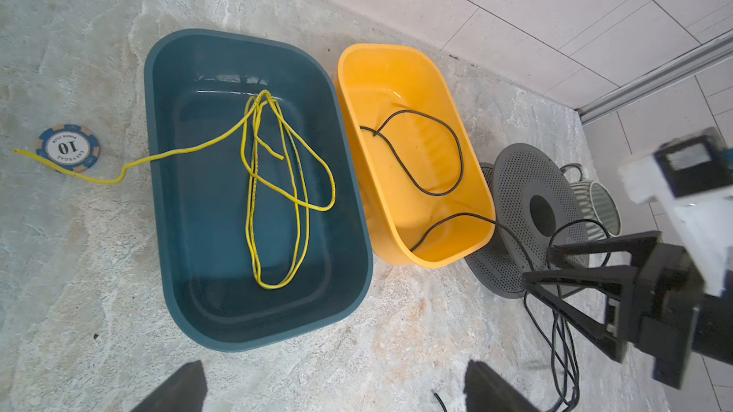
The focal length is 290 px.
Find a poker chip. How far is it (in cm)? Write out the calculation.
Location: (67, 147)
Opposite edges: (62, 167), (75, 124)
Span in the image = sqrt((75 - 62)**2 + (167 - 124)**2) = 45 px
Real span ~ 3.6 cm
Distance = focal length * real span / span in the image = 290 * 3.6 / 45 = 23.2 cm
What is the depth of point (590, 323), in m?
0.231
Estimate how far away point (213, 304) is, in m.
0.253
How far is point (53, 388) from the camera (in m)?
0.202
